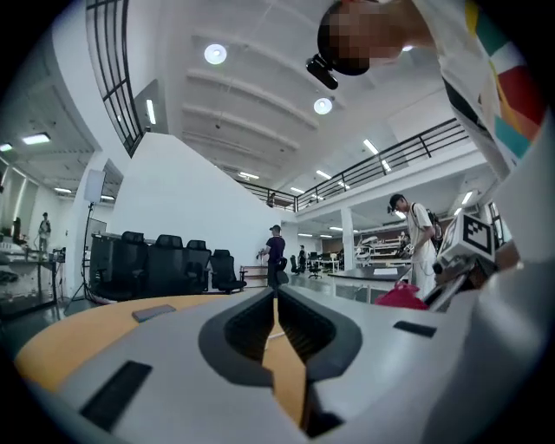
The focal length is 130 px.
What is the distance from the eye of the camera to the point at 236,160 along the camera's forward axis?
7.255m

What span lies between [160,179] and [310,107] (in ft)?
18.882

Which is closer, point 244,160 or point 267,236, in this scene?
point 267,236

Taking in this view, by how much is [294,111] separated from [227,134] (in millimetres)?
3283

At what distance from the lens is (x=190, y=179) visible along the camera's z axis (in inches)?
105.94

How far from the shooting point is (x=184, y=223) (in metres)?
2.480

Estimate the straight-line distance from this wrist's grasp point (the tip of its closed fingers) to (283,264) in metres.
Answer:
2.559

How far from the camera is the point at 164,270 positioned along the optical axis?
1.330m

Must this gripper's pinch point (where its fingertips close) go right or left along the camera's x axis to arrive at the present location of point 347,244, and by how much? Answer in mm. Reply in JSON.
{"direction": "right", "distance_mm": 2112}

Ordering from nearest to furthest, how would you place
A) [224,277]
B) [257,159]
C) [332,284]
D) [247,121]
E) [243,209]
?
[332,284], [224,277], [243,209], [247,121], [257,159]

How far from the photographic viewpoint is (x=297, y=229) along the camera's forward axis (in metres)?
6.645

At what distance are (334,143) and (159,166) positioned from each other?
665.0 centimetres

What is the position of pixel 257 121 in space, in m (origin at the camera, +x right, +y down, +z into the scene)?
(-0.796, -4.502, 4.946)

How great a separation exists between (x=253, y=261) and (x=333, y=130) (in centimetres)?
613.1

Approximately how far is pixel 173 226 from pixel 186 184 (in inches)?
40.23

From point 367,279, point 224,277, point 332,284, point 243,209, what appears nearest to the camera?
point 367,279

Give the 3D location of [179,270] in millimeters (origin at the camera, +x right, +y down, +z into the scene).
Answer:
(-1277, 640, 1462)

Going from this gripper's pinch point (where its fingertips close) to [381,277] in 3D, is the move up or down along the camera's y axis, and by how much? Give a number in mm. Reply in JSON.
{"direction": "down", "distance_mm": 496}

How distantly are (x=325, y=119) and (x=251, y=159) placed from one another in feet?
14.938

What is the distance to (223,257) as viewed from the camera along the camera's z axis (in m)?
2.680

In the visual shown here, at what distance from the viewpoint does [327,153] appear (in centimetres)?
576.0

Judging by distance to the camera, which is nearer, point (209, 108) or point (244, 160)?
point (209, 108)

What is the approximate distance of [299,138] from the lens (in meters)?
5.842

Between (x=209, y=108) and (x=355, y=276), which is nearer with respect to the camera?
(x=355, y=276)

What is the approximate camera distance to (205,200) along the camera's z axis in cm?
281.2

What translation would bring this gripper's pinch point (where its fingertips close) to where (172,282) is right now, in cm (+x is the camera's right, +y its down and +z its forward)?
(-133.8, 70.8, 122.8)

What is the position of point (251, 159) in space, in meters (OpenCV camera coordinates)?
(-1.408, -3.755, 7.171)
